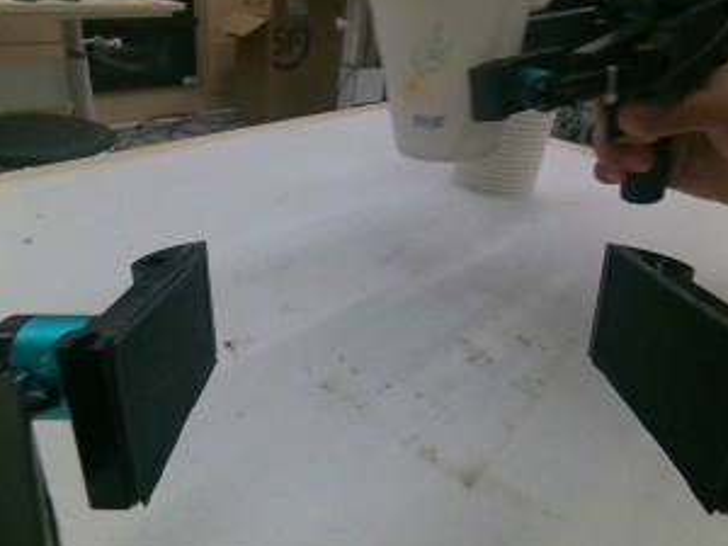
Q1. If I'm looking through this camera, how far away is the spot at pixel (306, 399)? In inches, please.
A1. ~8.6 in.

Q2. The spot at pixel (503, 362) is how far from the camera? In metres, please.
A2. ~0.254 m.

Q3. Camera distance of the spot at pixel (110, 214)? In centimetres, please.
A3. ~34.1 cm.

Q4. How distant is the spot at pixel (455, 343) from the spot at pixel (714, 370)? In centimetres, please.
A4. ~18.9 cm.

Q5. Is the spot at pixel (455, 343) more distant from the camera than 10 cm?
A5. Yep.

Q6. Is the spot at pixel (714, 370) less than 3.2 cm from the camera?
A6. Nope.

